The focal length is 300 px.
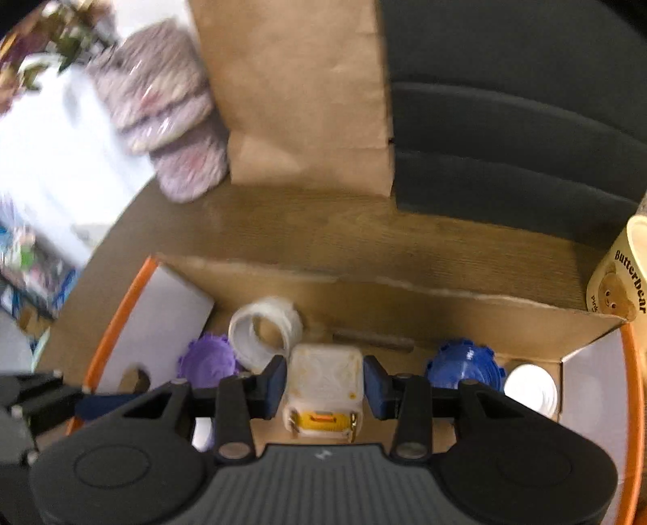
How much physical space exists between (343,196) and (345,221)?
0.038m

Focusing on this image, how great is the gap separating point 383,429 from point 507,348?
0.325 ft

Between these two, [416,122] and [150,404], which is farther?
[416,122]

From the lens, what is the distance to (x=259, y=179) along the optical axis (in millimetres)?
345

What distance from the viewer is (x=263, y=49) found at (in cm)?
21.5

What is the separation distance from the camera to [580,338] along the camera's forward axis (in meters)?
0.139

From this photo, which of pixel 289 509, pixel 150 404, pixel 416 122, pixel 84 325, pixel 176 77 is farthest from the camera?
pixel 84 325

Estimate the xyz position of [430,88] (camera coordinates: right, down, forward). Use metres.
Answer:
(0.078, -0.151, 0.175)

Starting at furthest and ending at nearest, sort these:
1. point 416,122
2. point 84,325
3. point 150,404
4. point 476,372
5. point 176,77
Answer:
point 84,325 > point 176,77 > point 416,122 > point 476,372 > point 150,404

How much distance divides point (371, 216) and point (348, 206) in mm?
28

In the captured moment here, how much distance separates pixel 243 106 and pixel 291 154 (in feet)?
0.274

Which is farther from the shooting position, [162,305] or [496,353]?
[162,305]

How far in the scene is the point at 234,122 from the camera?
0.309m

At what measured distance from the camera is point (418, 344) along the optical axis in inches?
7.82

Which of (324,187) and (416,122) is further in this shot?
(324,187)

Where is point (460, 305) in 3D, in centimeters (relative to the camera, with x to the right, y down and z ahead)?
(7.3, 0.7, 15.0)

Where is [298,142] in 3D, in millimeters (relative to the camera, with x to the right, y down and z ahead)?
(-27, -156, 286)

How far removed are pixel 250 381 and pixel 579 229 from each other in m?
0.308

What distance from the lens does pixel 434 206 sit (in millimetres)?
264

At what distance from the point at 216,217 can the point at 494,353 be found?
317mm

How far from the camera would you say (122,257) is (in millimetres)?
338

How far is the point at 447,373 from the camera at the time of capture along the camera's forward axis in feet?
0.545

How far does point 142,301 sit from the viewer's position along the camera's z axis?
19.2 centimetres
